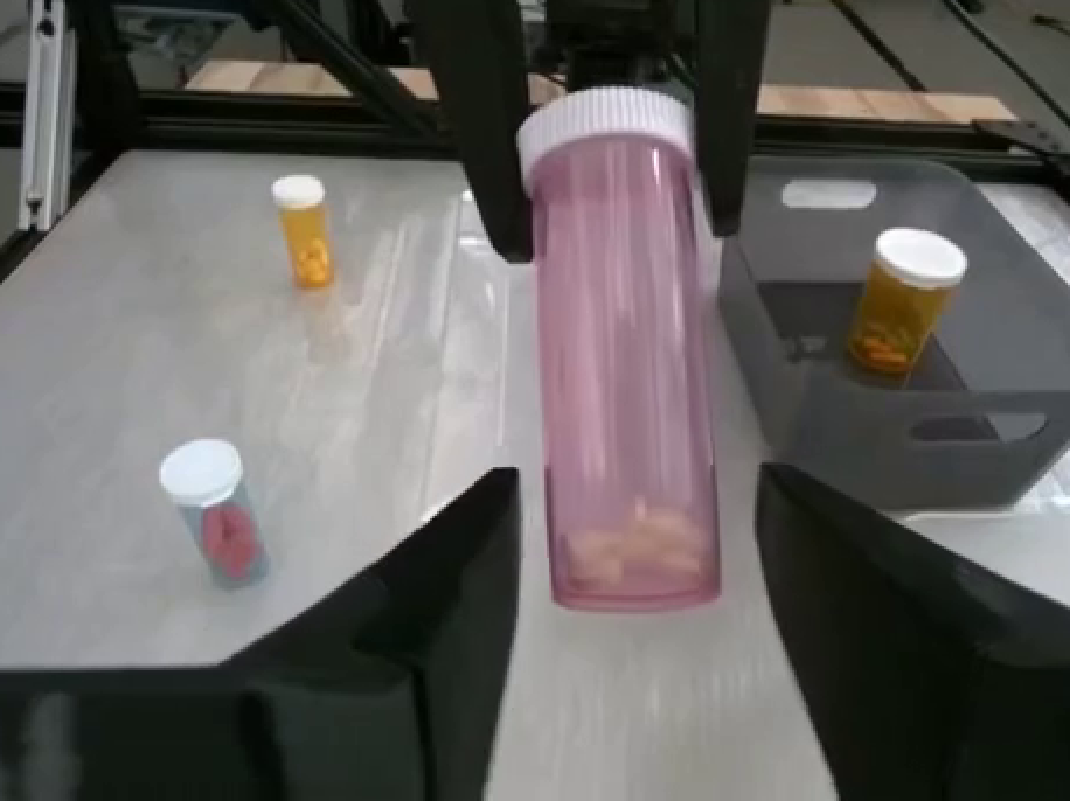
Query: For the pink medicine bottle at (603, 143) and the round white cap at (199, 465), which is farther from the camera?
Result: round white cap
